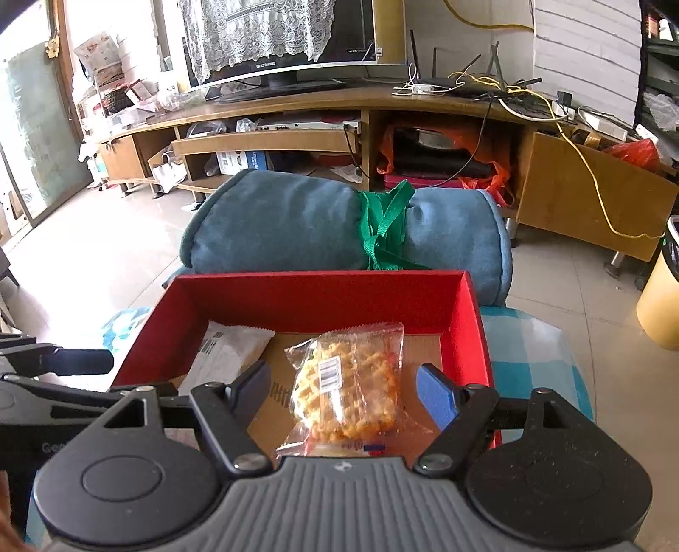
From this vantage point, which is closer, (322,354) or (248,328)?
(322,354)

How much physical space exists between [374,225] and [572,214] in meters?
0.586

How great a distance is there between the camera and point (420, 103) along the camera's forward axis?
2.031ft

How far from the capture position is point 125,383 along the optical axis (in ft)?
0.699

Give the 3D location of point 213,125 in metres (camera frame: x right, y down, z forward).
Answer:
(-0.421, -0.555, 0.863)

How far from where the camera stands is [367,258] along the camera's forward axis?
1.064ft

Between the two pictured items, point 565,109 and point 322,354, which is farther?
point 565,109

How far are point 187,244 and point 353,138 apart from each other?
53.8 cm

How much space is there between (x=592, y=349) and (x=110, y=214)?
2046 millimetres

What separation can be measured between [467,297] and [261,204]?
23.3 centimetres

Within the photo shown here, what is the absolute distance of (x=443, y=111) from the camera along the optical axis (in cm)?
62.6

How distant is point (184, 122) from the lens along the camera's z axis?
2.811ft

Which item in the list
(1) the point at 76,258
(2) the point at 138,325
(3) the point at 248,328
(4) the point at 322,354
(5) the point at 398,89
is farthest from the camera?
(1) the point at 76,258

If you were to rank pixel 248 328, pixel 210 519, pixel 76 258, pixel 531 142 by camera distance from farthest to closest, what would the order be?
pixel 76 258, pixel 531 142, pixel 248 328, pixel 210 519

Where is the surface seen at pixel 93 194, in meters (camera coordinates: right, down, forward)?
(-1.787, -0.724, 1.662)

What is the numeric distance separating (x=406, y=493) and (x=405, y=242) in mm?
297

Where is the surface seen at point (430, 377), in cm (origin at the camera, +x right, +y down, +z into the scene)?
(3.4, 3.1, 11.6)

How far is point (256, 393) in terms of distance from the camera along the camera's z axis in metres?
0.112

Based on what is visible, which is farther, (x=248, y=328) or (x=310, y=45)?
(x=310, y=45)

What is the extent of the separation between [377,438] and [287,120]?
83.1 centimetres

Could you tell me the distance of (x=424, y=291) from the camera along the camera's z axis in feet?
0.873

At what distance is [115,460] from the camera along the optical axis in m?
0.046

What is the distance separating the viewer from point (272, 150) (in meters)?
0.921
